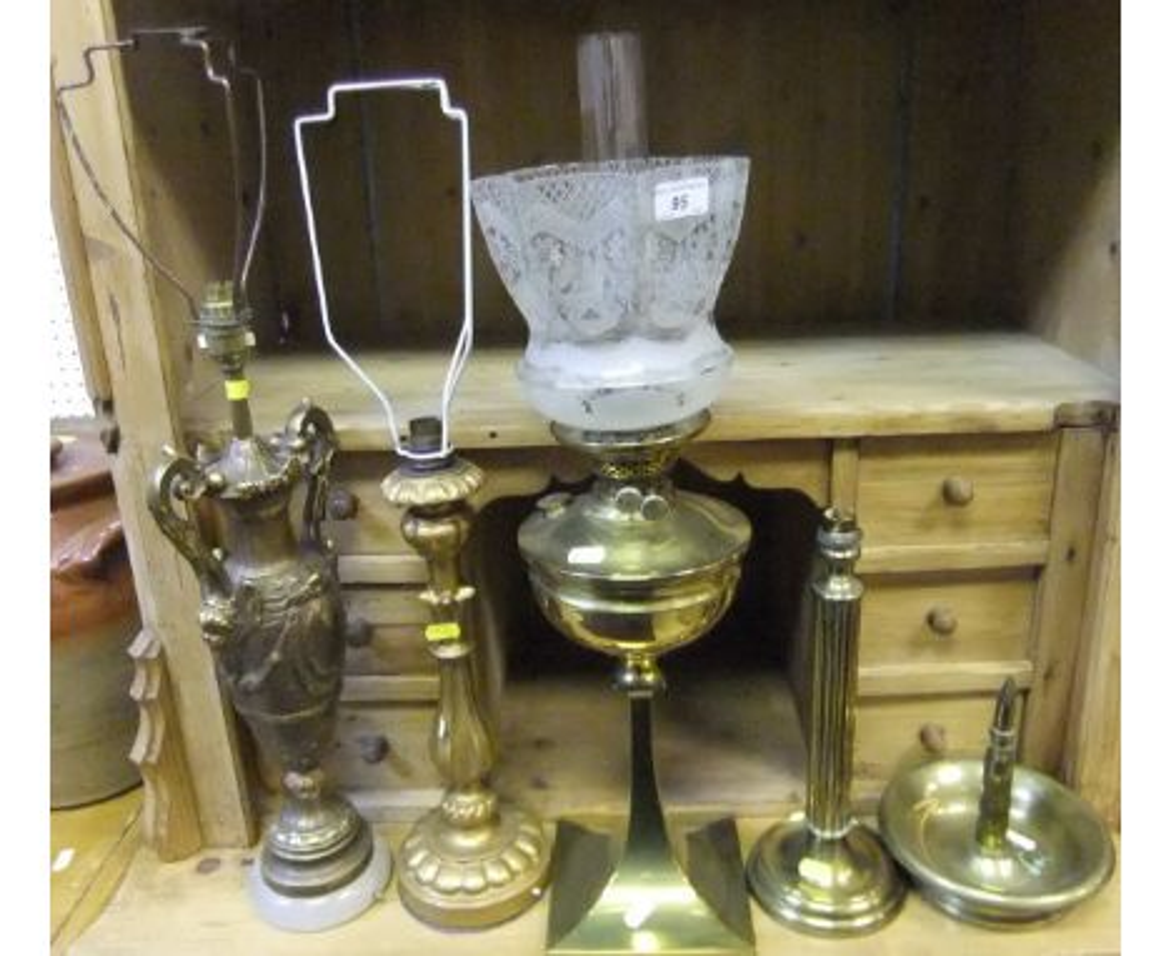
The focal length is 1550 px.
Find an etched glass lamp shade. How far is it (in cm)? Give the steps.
Location: (616, 284)
Edges: (609, 161), (631, 429)
Size in the image = sqrt((631 - 609)**2 + (429 - 161)**2) = 269 px
Real size ~ 19.0 cm
Distance = focal length * real size / size in the image = 1550 * 19.0 / 269 = 109.5 cm
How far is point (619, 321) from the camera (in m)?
1.100
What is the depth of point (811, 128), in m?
1.494
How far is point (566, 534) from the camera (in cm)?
114.6
